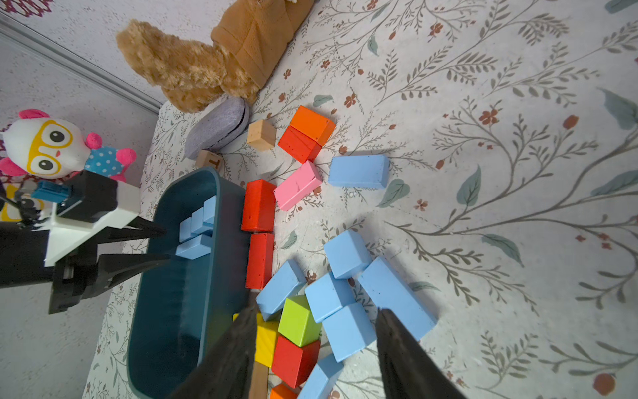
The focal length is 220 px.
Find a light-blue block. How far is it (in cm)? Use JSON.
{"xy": [393, 295], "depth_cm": 18.1}
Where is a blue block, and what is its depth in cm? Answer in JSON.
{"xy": [346, 251], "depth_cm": 19.7}
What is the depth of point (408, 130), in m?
0.225
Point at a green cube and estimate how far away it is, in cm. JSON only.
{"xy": [300, 329], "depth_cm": 20.3}
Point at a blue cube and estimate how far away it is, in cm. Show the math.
Position in the image: (349, 327)
Opposite edges: (329, 341), (369, 320)
Apparent size = sqrt((369 - 329)^2 + (341 - 320)^2) = 45 px
Actual size: about 3.7 cm
Depth = focal length * actual size / apparent size = 220 * 3.7 / 45 = 18.1 cm
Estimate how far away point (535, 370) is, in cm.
13.9
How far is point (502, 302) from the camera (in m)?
0.155
